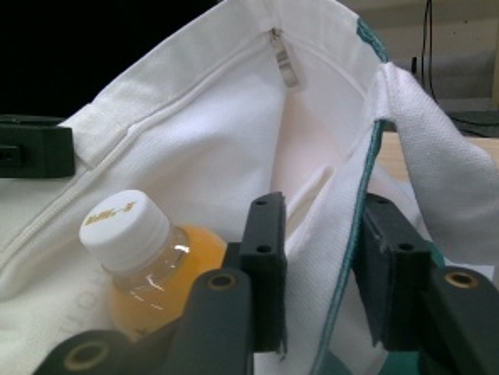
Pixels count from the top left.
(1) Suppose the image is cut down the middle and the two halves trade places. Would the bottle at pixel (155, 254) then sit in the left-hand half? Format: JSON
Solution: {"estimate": "no"}
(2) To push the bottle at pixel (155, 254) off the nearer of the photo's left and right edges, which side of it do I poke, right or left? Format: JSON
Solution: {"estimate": "right"}
